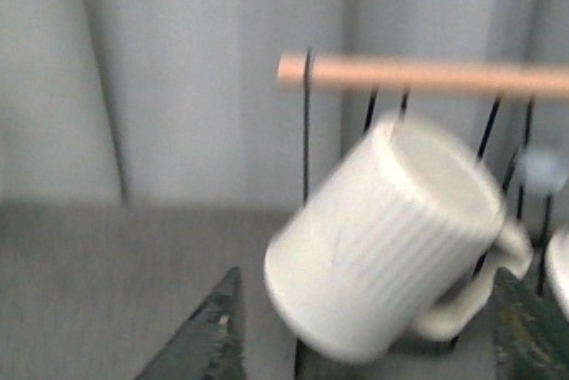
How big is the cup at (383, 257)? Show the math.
Real size ≈ 12.1 cm
Opposite edges: (299, 335), (483, 168)
Size in pixels = √((483 - 299)² + (335 - 168)²) = 248 px
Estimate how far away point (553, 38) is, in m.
0.460
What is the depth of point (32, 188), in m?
0.508
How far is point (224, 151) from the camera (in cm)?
48.2
